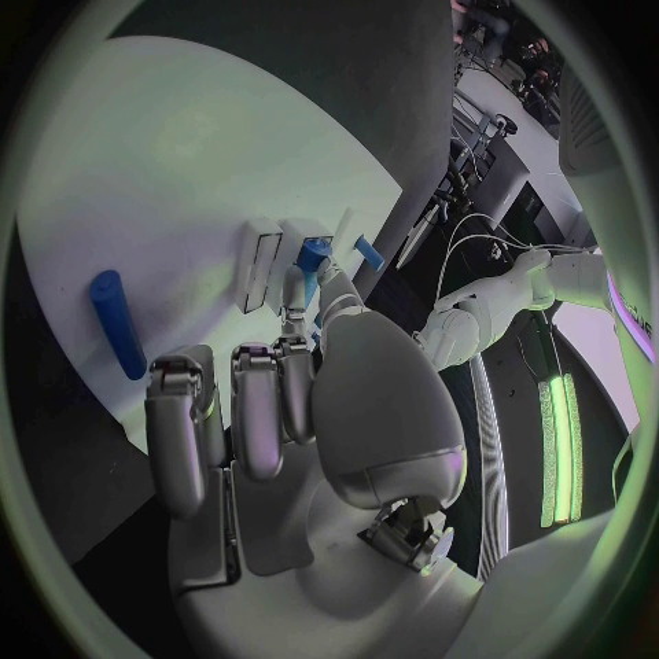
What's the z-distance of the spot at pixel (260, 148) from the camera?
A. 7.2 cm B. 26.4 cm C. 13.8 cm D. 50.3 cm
A
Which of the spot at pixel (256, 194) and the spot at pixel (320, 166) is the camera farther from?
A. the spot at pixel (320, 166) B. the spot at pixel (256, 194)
A
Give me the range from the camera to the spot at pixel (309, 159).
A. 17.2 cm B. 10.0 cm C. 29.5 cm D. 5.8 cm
B
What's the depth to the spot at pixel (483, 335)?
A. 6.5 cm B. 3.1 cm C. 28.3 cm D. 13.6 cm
C
